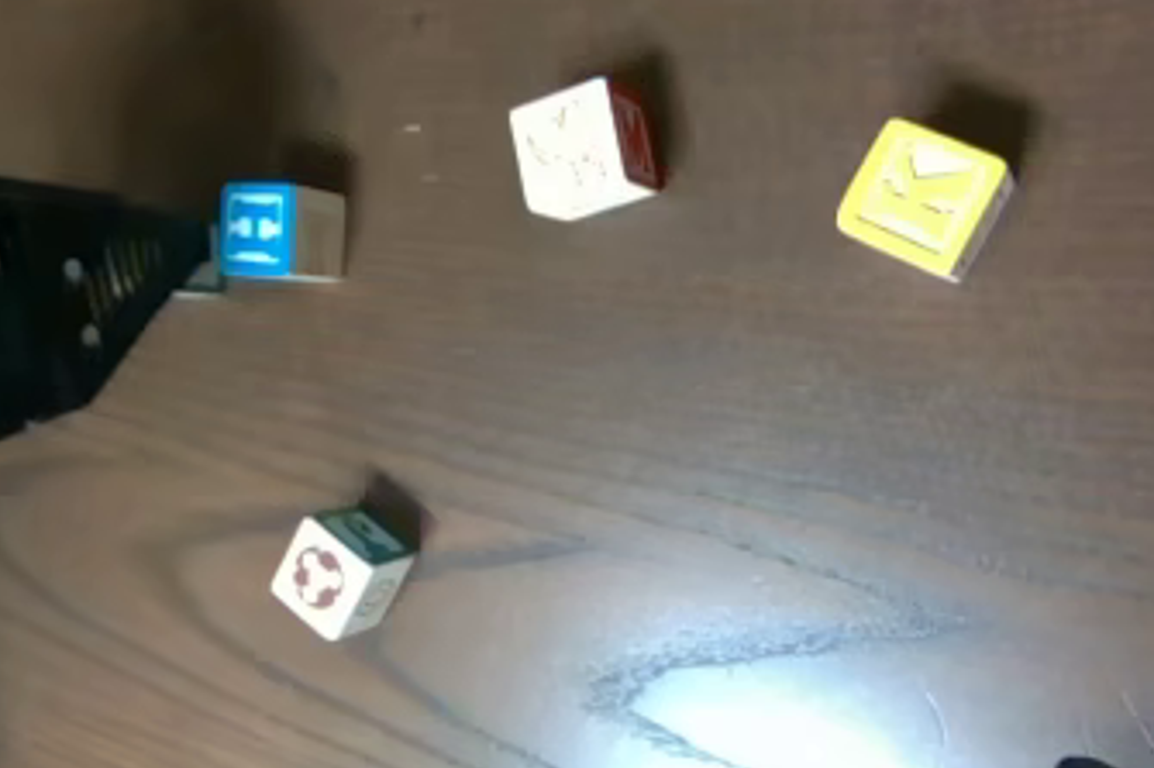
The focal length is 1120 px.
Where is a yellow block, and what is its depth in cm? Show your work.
Location: (931, 191)
Edge pixels: (863, 167), (986, 228)
Size in pixels = √((986 - 863)² + (228 - 167)²) = 137 px
Real size ≈ 3.2 cm
Depth = focal length × real size / size in pixels = 1120 × 3.2 / 137 = 26.2 cm
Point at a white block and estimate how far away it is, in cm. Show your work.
Location: (587, 156)
Edge pixels: (520, 170), (648, 130)
Size in pixels = √((648 - 520)² + (170 - 130)²) = 134 px
Real size ≈ 3.8 cm
Depth = focal length × real size / size in pixels = 1120 × 3.8 / 134 = 31.8 cm
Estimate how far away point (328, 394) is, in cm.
39.2
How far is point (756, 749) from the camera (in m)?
0.326
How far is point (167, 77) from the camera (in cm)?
42.0
